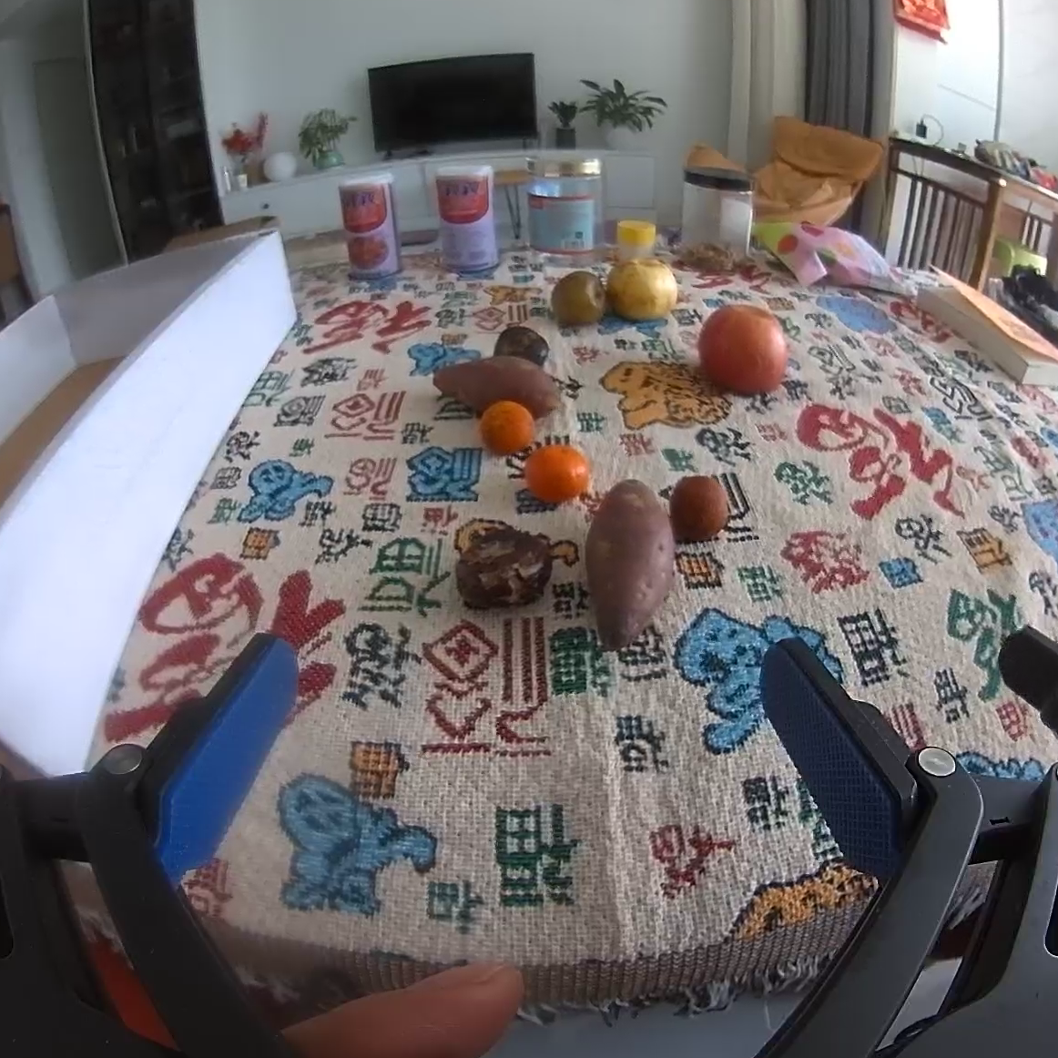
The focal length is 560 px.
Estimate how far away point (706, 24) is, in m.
2.10
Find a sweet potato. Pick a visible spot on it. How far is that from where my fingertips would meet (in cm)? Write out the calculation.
Where the fingertips would meet: at (524, 626), depth ≈ 13.1 cm
Sweet potato: at (631, 540), depth ≈ 22.4 cm
Ahead = object depth - fingertip depth = 22.4 - 13.1 = 9.3 cm
Right of the fingertips ≈ 4.3 cm
Down from the fingertips ≈ -1.0 cm
Straight-line distance = sqrt(ahead^2 + right^2 + down^2) = sqrt(9.3^2 + 4.3^2 + (-1.0)^2) = 10.3 cm
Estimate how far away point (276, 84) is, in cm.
224.8
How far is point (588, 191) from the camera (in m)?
0.55
